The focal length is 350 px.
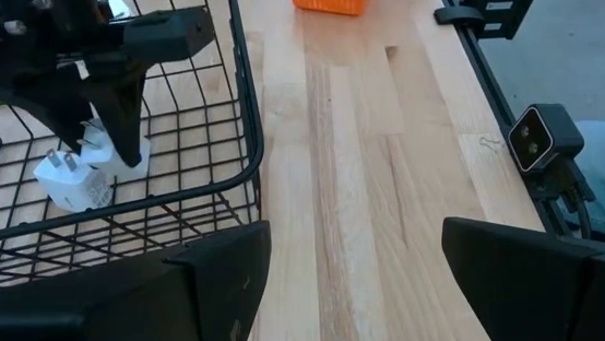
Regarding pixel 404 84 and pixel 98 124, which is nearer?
pixel 98 124

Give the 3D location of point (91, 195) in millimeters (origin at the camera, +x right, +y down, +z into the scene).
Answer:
(-169, 20, 291)

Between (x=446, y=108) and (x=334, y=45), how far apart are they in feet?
0.496

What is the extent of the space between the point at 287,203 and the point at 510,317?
0.230m

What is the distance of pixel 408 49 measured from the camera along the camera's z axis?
15.81 inches

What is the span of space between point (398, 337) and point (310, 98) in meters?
0.235

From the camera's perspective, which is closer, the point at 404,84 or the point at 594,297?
the point at 594,297

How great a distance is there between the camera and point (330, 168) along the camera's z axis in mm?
315

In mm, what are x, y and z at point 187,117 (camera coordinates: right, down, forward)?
(-115, -53, 363)

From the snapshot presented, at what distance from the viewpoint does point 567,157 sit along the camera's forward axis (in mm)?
259

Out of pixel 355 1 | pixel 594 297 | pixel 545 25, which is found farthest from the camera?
pixel 545 25

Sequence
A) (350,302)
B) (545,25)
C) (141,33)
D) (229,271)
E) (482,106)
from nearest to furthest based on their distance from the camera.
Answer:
1. (229,271)
2. (141,33)
3. (350,302)
4. (482,106)
5. (545,25)

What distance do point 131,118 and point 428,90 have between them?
279 millimetres

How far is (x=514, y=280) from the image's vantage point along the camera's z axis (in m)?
0.074

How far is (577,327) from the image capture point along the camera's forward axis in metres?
0.059

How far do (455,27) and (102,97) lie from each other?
1.277ft

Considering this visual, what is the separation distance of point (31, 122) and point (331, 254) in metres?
0.333

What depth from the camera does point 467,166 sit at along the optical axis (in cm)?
30.7

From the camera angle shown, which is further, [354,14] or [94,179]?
[354,14]

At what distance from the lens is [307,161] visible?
12.67 inches

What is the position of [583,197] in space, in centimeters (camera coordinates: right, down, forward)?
(20.9, 2.0, 24.8)

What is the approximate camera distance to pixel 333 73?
38.5 centimetres

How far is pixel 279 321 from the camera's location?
24.7 cm
